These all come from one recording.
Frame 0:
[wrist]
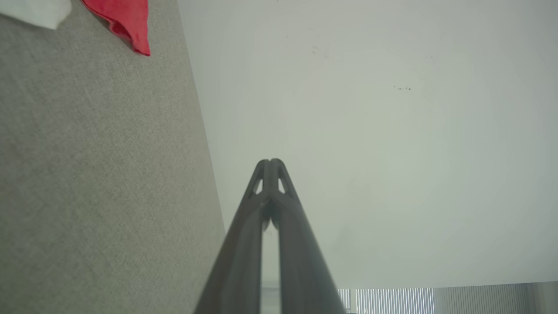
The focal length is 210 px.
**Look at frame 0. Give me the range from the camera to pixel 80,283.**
About 5.9 inches.

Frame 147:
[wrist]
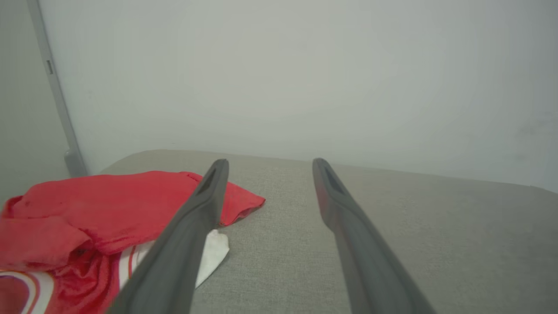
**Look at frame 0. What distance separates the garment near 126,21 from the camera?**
About 6.7 inches.

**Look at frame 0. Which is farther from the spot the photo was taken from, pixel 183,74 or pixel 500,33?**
Pixel 500,33 is the farther one.

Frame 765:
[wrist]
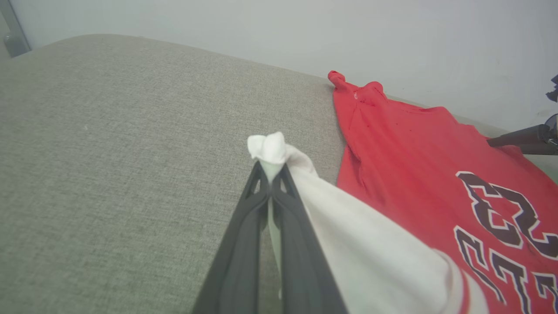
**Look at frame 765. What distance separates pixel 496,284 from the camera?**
Somewhere near 5.8 inches.

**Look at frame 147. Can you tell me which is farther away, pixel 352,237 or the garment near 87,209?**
The garment near 87,209, by depth.

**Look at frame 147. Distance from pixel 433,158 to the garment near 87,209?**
Somewhere around 32.7 inches.

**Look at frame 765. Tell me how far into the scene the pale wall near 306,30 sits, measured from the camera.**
Maybe 19.2 inches.

